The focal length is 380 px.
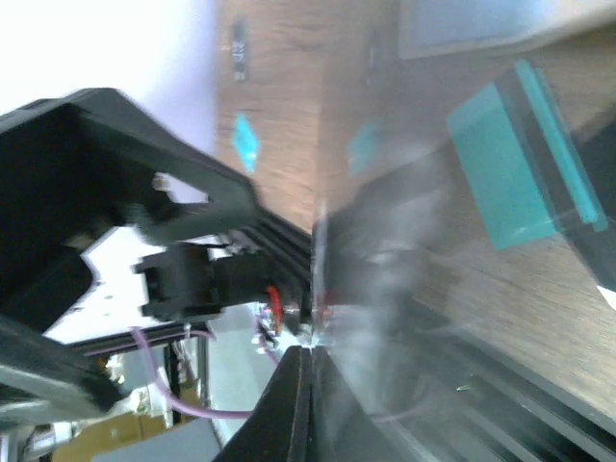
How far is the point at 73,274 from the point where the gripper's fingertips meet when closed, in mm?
110

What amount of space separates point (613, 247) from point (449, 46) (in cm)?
14.0

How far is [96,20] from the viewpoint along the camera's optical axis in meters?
0.571

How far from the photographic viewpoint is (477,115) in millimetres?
210

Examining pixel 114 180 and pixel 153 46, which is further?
pixel 153 46

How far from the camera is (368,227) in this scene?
30.9 centimetres

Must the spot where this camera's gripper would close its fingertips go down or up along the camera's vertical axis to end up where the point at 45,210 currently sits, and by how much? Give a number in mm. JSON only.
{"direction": "up", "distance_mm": 42}

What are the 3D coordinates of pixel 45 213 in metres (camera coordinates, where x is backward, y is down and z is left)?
(-0.138, -0.007, 0.097)

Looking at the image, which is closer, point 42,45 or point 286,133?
point 286,133

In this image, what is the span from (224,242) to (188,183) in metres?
0.477

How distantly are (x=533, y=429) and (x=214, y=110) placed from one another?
1.968 ft

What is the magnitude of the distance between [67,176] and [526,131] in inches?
8.23

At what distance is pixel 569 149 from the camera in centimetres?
17.1

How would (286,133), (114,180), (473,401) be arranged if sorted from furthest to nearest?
(286,133) → (473,401) → (114,180)

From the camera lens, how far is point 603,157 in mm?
160

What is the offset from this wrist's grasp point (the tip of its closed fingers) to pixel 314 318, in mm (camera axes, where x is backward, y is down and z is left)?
(-302, 58, -7)

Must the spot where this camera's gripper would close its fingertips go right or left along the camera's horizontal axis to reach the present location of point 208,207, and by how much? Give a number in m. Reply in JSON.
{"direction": "left", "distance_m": 0.037}

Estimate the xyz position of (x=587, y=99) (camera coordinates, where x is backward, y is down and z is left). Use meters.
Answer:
(-0.163, -0.058, -0.124)

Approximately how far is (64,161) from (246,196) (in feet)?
0.247

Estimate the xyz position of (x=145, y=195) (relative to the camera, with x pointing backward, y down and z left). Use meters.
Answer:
(-0.157, -0.015, 0.067)

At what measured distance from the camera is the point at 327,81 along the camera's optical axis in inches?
13.25

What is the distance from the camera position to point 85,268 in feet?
0.502

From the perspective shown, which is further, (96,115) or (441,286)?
(441,286)

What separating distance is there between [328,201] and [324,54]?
0.435 ft

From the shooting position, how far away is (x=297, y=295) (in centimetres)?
40.9

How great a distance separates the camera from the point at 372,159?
29.6cm

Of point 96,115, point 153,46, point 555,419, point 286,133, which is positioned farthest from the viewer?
point 153,46
